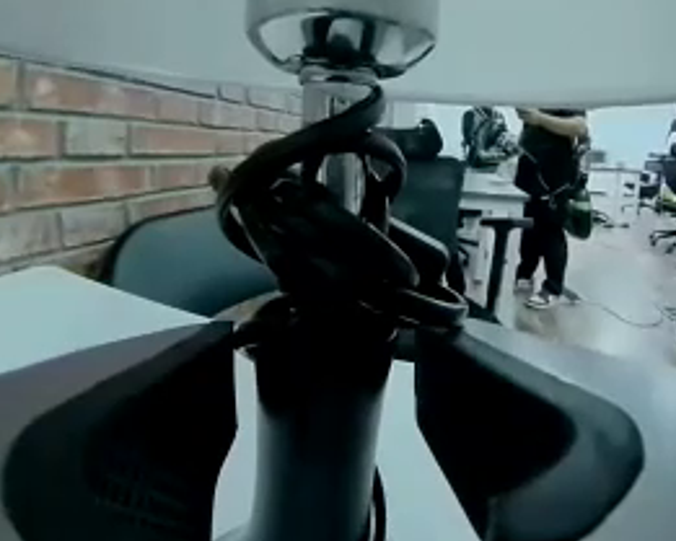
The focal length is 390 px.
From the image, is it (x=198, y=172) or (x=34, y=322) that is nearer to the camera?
(x=34, y=322)

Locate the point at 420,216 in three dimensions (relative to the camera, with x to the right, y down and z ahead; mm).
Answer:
(308, -192, 1440)

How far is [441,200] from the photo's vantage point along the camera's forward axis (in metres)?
1.443

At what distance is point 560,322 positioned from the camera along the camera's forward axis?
212.0cm

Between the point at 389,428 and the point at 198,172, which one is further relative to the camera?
the point at 198,172

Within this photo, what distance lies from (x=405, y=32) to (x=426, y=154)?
152.6 centimetres

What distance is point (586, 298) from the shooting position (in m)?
2.411

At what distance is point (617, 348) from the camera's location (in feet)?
5.917

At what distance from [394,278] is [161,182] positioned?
0.625 meters

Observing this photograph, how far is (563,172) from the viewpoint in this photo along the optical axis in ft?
6.896

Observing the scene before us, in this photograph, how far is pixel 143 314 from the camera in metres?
0.368

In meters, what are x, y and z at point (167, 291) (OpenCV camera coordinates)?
(-0.243, 0.039, 0.551)

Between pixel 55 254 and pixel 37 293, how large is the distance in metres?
0.108

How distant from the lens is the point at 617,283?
2.642 metres

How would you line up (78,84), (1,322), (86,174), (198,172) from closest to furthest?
(1,322) → (78,84) → (86,174) → (198,172)

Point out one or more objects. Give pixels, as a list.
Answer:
- coiled cord (327,223)

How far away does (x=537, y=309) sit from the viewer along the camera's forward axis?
2.274 meters
